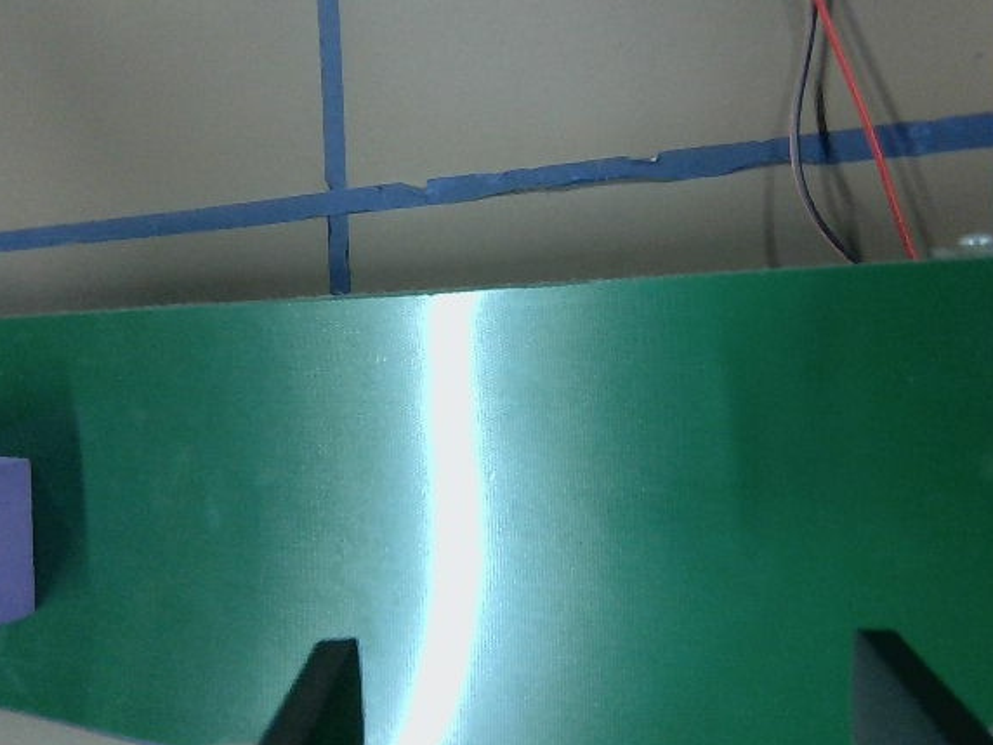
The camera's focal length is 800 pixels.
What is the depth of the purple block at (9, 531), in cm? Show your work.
Real size: about 6.1 cm
Edge pixels: (9, 457), (9, 622)
Size in the image = 622 - 457 = 165 px
Distance from the camera = focal length * real size / size in the image = 800 * 6.1 / 165 = 29.6 cm
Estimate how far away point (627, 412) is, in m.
0.20
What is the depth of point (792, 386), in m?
0.19
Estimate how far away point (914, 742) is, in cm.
12.2
